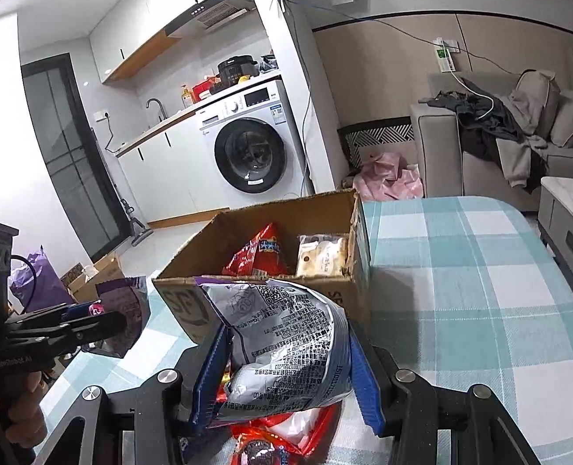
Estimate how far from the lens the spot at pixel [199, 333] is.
0.3 m

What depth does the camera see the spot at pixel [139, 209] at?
3.0 m

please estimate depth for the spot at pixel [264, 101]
1.6 m

